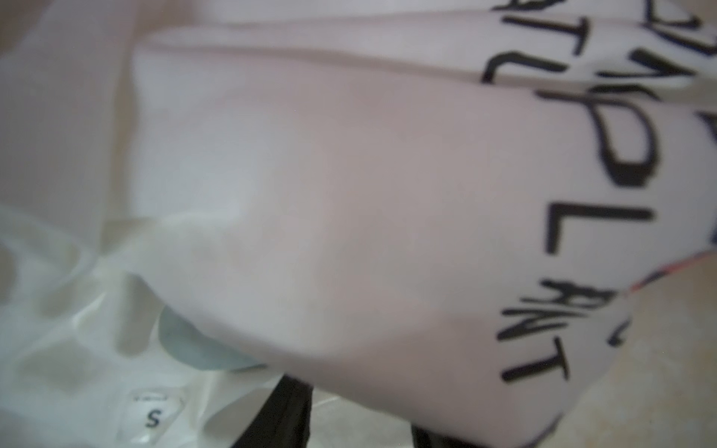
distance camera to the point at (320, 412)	12.8cm
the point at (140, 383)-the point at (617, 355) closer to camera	The point at (140, 383)
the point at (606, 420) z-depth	14.2cm
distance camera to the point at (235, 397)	11.2cm
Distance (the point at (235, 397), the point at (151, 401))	3.3cm
